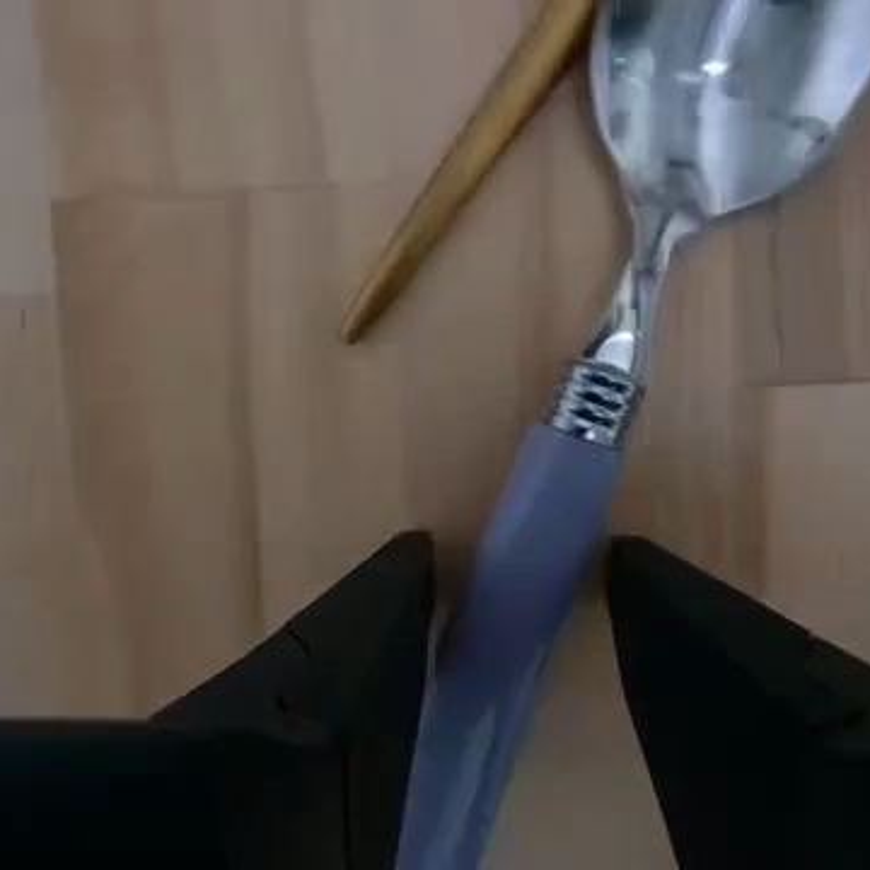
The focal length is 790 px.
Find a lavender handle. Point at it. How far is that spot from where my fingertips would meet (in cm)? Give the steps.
Where the fingertips would meet: pixel (534, 579), depth ≈ 11.0 cm
Lavender handle: pixel (549, 518), depth ≈ 9.7 cm
Ahead = object depth - fingertip depth = 9.7 - 11.0 = -1.3 cm
Right of the fingertips ≈ 0.1 cm
Down from the fingertips ≈ -1.0 cm
Distance = sqrt(ahead^2 + right^2 + down^2) = sqrt((-1.3)^2 + 0.1^2 + (-1.0)^2) = 1.6 cm
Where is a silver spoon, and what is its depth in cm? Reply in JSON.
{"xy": [728, 76], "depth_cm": 9.2}
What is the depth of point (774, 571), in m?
0.105
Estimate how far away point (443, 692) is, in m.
0.102
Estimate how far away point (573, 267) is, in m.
0.098
